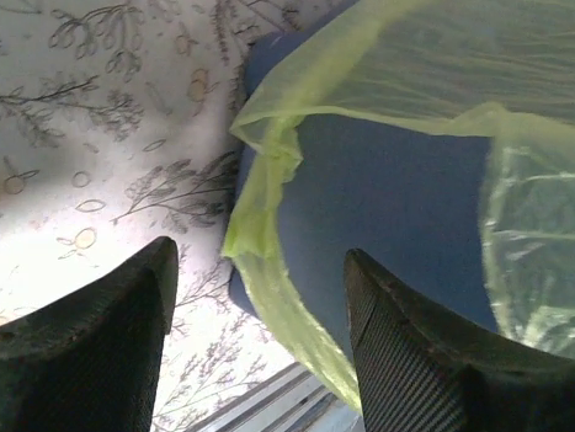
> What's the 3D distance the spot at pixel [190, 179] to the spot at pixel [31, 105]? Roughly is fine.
about 3 inches
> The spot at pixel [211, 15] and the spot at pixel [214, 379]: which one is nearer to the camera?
the spot at pixel [211, 15]
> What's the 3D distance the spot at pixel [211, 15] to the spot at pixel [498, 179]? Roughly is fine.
about 5 inches
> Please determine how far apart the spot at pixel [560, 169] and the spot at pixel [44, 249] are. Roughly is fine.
about 6 inches
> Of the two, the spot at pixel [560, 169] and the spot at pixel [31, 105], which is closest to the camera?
the spot at pixel [560, 169]
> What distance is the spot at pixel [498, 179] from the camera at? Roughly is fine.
about 4 inches
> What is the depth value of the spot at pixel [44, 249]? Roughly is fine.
about 6 inches
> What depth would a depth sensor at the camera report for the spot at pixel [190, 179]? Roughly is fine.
about 8 inches
